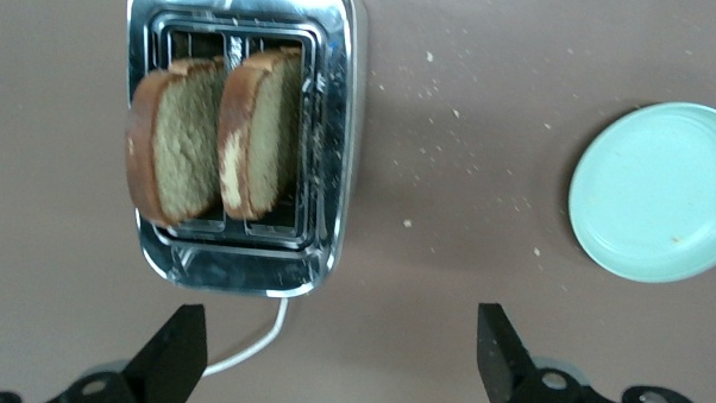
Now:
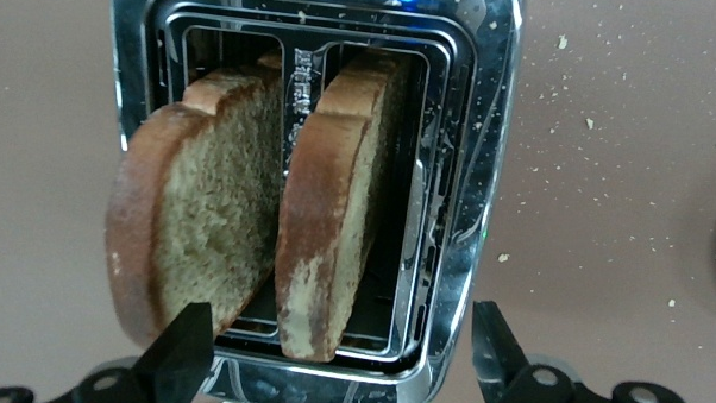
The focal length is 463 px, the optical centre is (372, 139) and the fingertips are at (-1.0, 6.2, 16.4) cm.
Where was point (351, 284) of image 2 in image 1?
[268, 182]
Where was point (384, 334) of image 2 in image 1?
[292, 223]
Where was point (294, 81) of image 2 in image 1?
[231, 56]
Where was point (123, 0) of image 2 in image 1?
[136, 15]
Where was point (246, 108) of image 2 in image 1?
[205, 77]
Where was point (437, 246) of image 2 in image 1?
[319, 158]
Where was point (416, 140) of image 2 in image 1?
[301, 89]
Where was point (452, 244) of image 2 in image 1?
[327, 152]
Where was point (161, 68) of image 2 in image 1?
[154, 54]
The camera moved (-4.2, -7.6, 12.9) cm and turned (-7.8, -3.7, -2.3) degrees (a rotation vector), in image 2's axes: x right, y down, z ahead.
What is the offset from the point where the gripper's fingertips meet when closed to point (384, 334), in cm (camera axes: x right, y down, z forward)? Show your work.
In image 1: (292, 223)
Lens distortion: small
With the camera's turn undone = (292, 223) rotated by (7.8, 3.7, 2.3) degrees = (322, 156)
Parallax in y = 156 − 334 = -178 px
Pixels from centre = 156 − 139 = 17 px
Depth = (focal length × move down − pixels from centre × move ahead) ÷ parallax = (463 × (-7.6) − 17 × 12.9) ÷ (-178) = (-3518.8 − 219.3) ÷ (-178) = -3738.1 ÷ (-178) = 21.0 cm
Right of the camera = (x − centre x) × depth ÷ focal length = (384 − 372) × 21.0 ÷ 463 = 0.5 cm
Down from the camera = (y − centre y) × depth ÷ focal length = (334 − 139) × 21.0 ÷ 463 = 8.8 cm
Offset = (right, down, depth) − fingertips = (0.5, 8.8, 21.0) − (-1.0, 6.2, 16.4) = (1.5, 2.6, 4.6) cm
Between the fingers? no
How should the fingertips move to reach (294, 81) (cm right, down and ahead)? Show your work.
In image 1: (231, 56)
Lens distortion: small
With the camera's turn undone = (231, 56) rotated by (7.8, 3.7, 2.3) degrees = (264, -14)
Parallax in y = -14 − 81 = -95 px
Pixels from centre = -14 − 139 = -153 px
Depth = (focal length × move down − pixels from centre × move ahead) ÷ parallax = (463 × (-7.6) − (-153) × 12.9) ÷ (-95) = (-3518.8 − (-1973.7)) ÷ (-95) = -1545.1 ÷ (-95) = 16.3 cm
Right of the camera = (x − centre x) × depth ÷ focal length = (294 − 372) × 16.3 ÷ 463 = -2.7 cm
Down from the camera = (y − centre y) × depth ÷ focal length = (81 − 139) × 16.3 ÷ 463 = -2.0 cm
Offset = (right, down, depth) − fingertips = (-2.7, -2.0, 16.3) − (-1.0, 6.2, 16.4) = (-1.7, -8.2, -0.1) cm
Between the fingers? no
